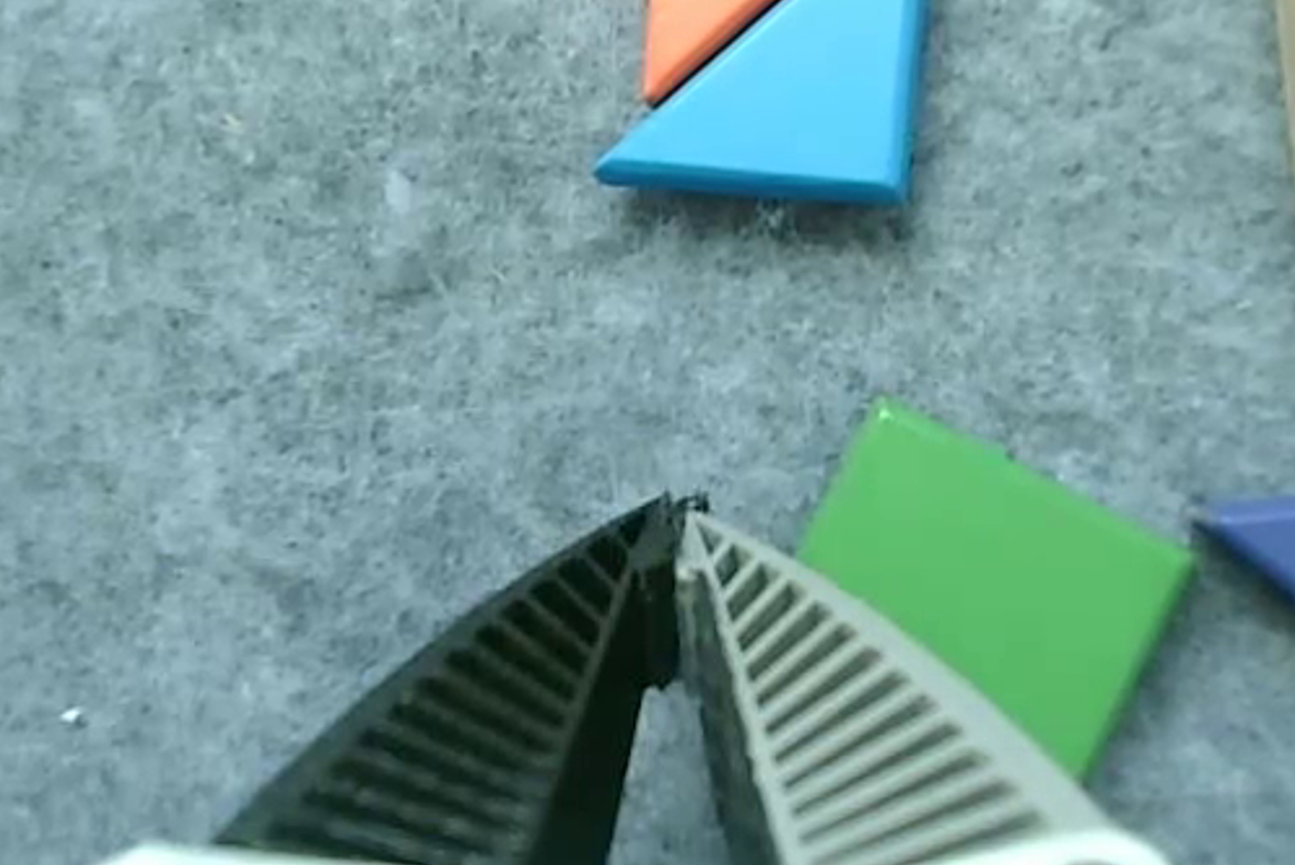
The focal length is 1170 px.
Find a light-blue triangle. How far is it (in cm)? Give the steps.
Position in the image: (803, 112)
Endpoints: (756, 21), (906, 193)
Size in the image = sqrt((906 - 756)**2 + (193 - 21)**2) = 228 px
Physical size ~ 2.5 cm
Distance = focal length * physical size / size in the image = 1170 * 2.5 / 228 = 12.8 cm
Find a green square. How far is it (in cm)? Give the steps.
Position in the image: (1044, 596)
Endpoints: (824, 502), (1140, 666)
Size in the image = sqrt((1140 - 824)**2 + (666 - 502)**2) = 356 px
Physical size ~ 3.5 cm
Distance = focal length * physical size / size in the image = 1170 * 3.5 / 356 = 11.5 cm
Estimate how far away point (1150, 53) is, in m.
0.127
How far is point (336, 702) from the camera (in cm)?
14.0
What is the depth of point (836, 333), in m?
0.132
